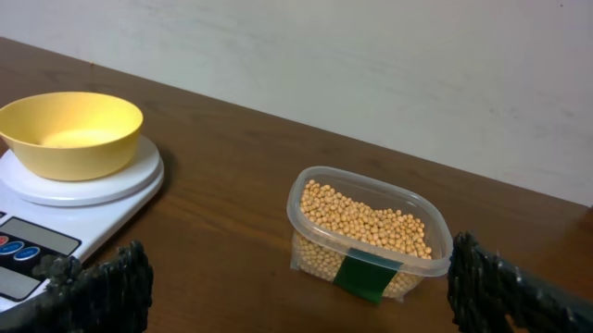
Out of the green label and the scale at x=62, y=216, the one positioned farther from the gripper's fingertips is the scale.
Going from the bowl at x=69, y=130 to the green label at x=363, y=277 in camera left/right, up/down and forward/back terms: 0.314 m to the right, 0.142 m down and 0.055 m back.
